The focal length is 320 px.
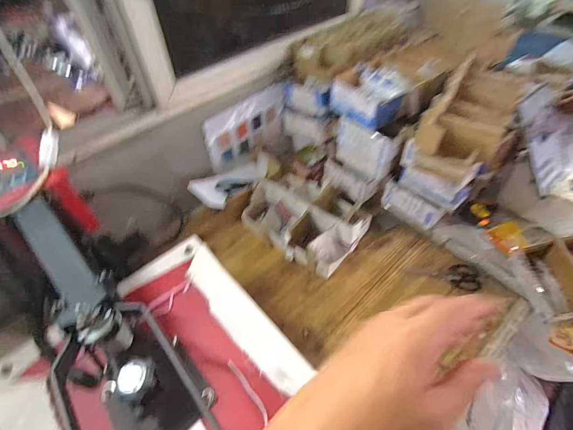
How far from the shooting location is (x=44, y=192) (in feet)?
1.799

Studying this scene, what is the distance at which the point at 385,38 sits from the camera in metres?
0.975

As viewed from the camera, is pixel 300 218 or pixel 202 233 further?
pixel 202 233

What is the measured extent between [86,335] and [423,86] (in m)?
0.817

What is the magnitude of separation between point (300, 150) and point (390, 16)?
0.509m

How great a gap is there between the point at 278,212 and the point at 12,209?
0.590 m

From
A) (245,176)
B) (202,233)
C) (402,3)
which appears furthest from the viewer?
(402,3)

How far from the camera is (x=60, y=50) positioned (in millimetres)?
638

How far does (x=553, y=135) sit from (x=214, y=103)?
0.889m

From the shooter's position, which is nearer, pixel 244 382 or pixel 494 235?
pixel 244 382

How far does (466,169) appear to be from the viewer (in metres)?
0.650

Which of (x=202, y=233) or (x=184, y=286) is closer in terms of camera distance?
(x=184, y=286)

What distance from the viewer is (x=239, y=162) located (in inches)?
40.92

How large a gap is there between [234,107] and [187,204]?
32.3 cm

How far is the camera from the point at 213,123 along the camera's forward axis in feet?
2.942

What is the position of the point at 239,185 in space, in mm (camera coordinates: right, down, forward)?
(-139, -87, 942)

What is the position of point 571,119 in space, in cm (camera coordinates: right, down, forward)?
(107.7, -36.2, 120.2)

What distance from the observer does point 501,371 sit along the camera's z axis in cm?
96.0

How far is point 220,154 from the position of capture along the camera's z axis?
972 mm

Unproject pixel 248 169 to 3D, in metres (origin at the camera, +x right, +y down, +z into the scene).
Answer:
(-0.127, -0.152, 1.075)

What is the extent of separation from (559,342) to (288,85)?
956 mm

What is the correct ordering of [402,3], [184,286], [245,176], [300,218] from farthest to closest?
[402,3]
[245,176]
[300,218]
[184,286]

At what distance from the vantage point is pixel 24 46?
561mm
